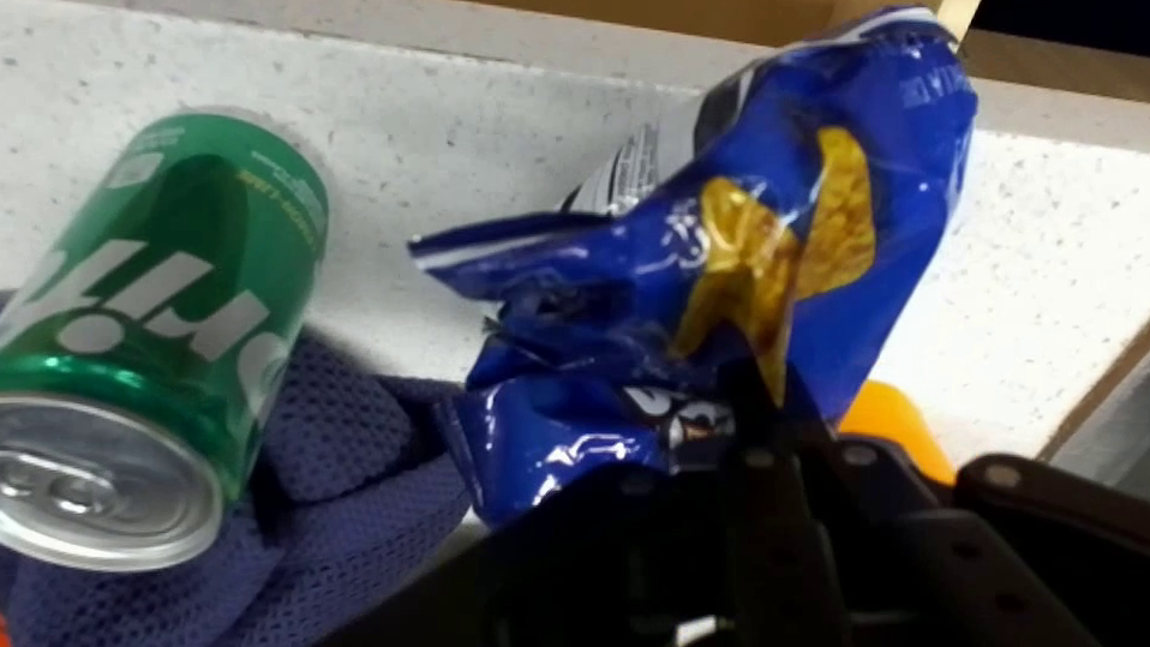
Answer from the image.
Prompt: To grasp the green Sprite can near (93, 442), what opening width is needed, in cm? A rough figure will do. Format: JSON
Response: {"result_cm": 5}

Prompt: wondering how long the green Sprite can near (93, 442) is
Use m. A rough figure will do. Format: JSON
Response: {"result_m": 0.12}

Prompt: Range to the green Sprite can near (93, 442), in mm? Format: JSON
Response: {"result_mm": 165}

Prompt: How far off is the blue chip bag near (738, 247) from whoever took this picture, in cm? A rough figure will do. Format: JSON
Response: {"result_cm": 13}

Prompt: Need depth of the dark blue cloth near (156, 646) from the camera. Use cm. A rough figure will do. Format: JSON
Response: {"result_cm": 26}

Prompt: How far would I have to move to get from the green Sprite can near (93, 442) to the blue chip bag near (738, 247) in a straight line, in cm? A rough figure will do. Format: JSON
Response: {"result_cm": 12}

